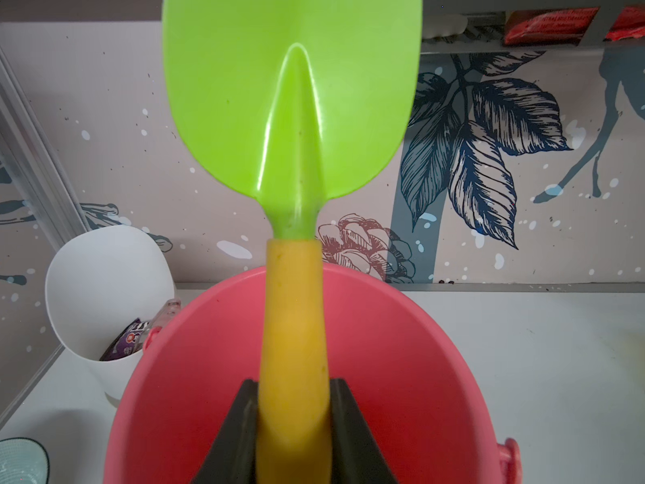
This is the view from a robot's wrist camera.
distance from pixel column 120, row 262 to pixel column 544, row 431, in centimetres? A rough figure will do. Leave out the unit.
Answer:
51
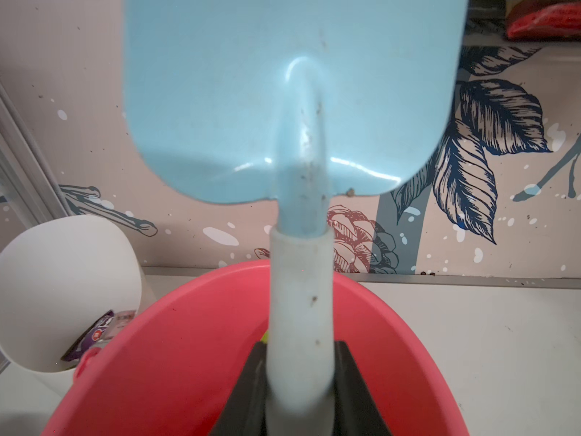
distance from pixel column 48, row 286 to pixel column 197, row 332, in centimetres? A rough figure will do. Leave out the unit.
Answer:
19
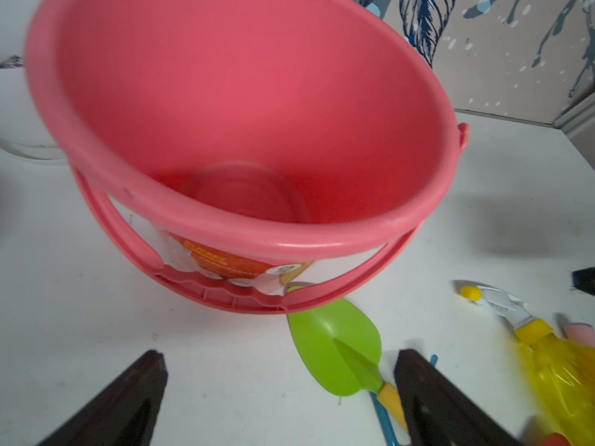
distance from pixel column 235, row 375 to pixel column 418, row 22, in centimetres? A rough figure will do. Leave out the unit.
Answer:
56
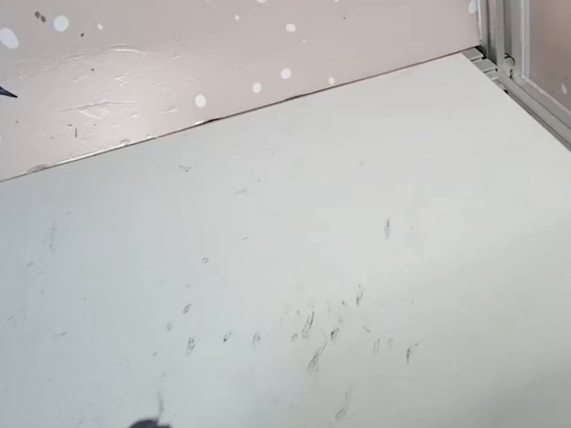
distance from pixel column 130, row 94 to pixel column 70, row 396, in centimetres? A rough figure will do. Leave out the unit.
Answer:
28
